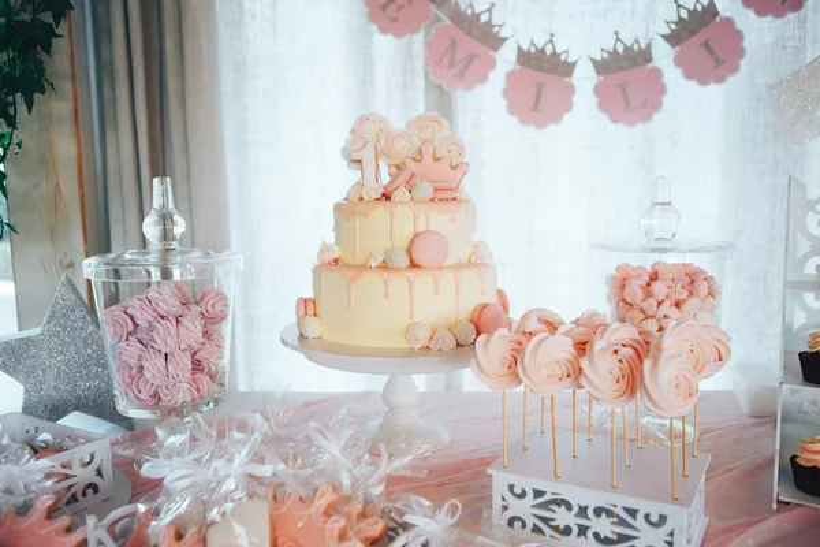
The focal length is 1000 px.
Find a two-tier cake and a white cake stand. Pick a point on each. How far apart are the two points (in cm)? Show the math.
Two-tier cake: pixel (403, 248), depth ≈ 112.9 cm
White cake stand: pixel (394, 386), depth ≈ 117.0 cm
Offset across the image ≈ 16.1 cm
Depth offset = 117.0 − 112.9 = 4.1 cm
Total distance = √(offset across the image² + depth offset²) = √(16.1² + 4.1²) = 16.6 cm
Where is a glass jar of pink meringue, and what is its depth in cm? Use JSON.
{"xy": [166, 316], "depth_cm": 103.8}
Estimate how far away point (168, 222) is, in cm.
111.2
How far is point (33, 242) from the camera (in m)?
1.565
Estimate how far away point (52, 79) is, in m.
1.536
